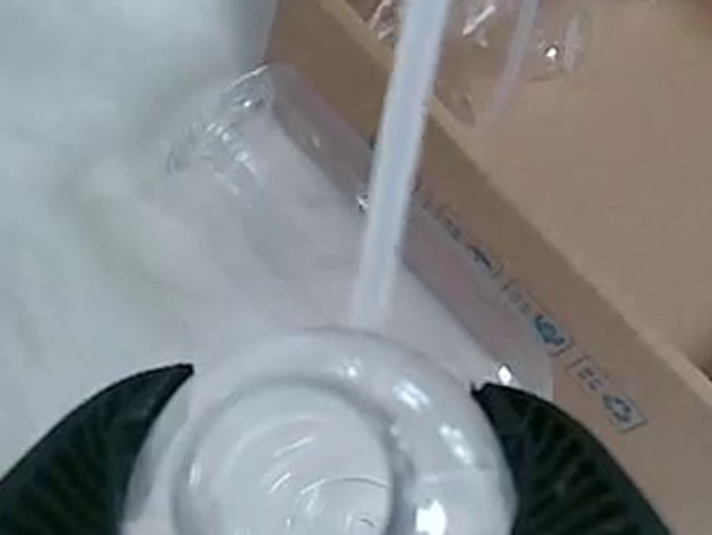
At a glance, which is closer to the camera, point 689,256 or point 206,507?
point 206,507

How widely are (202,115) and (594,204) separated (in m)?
0.106

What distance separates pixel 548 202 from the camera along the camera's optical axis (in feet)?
0.849

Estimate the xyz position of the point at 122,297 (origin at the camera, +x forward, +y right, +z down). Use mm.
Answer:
(227, -55, 7)

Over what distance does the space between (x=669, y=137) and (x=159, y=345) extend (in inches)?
6.02

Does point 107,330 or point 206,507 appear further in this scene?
point 107,330

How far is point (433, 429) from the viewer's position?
0.115 m

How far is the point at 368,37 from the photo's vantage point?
0.210m

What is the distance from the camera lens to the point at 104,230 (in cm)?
23.3

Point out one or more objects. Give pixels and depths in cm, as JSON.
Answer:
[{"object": "box", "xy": [671, 193], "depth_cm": 26.8}]

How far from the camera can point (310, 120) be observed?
0.248 metres

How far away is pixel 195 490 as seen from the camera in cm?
11.1

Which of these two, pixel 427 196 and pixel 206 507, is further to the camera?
pixel 427 196

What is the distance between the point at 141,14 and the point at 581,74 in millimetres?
122

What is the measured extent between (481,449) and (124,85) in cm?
16.7

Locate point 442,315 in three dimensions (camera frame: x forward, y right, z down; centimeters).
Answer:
(24.4, 2.2, 1.2)

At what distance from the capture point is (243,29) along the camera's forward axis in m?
0.262

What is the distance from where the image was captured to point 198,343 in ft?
0.744
